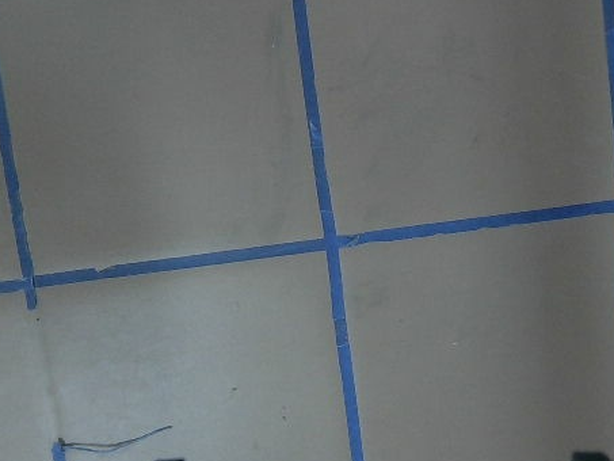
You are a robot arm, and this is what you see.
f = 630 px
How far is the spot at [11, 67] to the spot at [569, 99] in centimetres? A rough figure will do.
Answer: 44
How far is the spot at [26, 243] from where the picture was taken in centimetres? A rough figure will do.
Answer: 51
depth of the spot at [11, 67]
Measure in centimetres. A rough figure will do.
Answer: 50
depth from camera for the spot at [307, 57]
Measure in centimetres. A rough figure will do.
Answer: 49
